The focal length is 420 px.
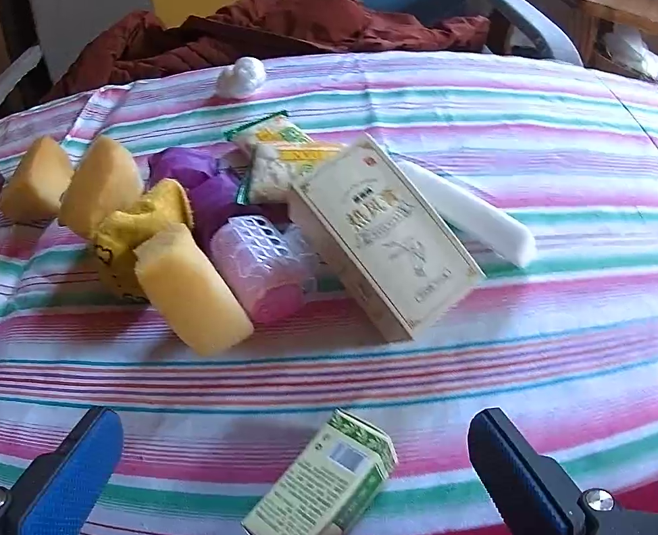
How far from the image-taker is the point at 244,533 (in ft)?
0.56

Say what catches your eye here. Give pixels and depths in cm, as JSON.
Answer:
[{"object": "desk", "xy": [600, 192], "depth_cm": 30.6}, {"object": "small green carton", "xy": [320, 490], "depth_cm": 15.7}]

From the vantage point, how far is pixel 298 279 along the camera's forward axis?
23.8 centimetres

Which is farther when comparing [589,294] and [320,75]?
[320,75]

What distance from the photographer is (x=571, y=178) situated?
0.32 m

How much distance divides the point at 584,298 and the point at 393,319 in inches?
5.99

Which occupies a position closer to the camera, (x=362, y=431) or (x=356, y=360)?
(x=362, y=431)

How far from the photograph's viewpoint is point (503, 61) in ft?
1.46

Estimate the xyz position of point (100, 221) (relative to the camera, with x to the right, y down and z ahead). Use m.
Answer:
(-0.152, -0.032, 0.248)

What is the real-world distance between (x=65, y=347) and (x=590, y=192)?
42.9cm

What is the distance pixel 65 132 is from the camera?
419mm

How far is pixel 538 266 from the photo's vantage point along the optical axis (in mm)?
263

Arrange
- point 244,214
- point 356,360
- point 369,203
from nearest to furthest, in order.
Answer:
point 369,203
point 356,360
point 244,214

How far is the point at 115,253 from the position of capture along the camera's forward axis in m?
0.23

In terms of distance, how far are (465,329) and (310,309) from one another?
0.10 m

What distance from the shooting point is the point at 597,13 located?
619mm

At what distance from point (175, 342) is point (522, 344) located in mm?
212

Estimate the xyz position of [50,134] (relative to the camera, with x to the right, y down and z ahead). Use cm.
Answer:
(-35.2, -17.8, 42.6)
